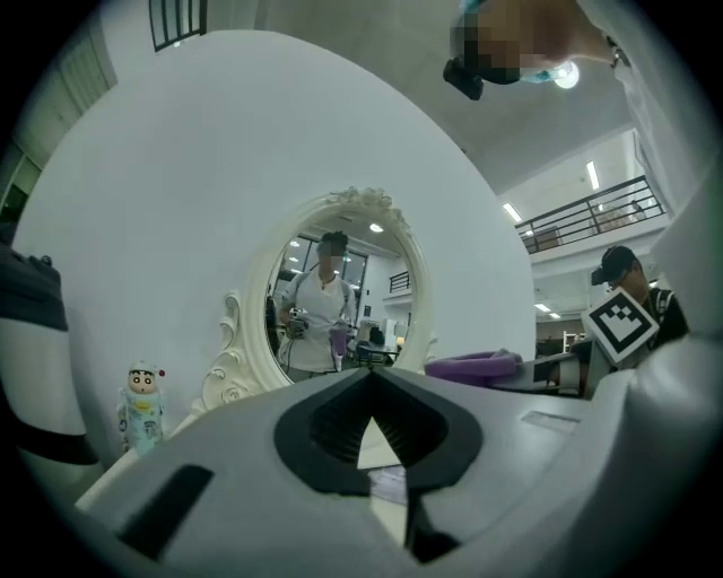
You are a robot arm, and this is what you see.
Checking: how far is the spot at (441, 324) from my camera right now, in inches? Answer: around 22.9 inches
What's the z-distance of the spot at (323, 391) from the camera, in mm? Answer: around 77 millimetres
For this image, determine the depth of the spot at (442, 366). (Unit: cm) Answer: around 17.9 centimetres
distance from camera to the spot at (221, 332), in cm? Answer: around 31.9 centimetres
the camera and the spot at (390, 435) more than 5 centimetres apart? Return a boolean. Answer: true
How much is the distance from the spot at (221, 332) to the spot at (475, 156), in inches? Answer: around 231.2 inches
